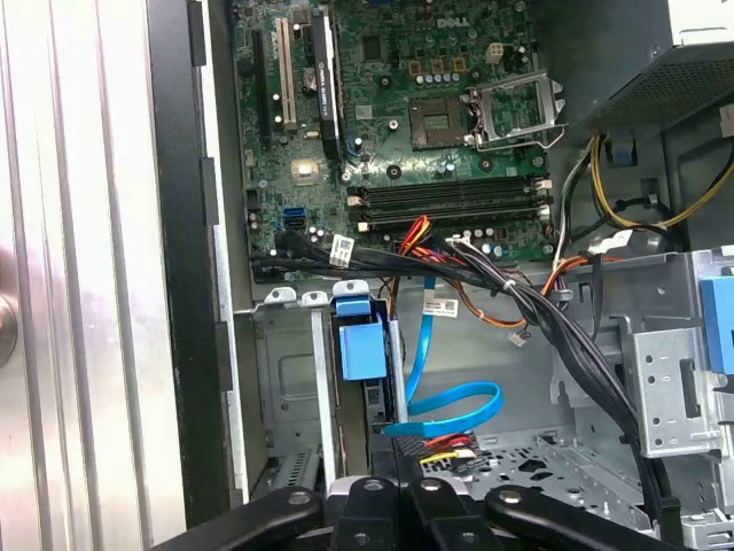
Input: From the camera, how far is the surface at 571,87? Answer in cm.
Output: ~33.2 cm
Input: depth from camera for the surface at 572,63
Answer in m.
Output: ~0.327 m
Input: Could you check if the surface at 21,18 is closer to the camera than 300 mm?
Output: no
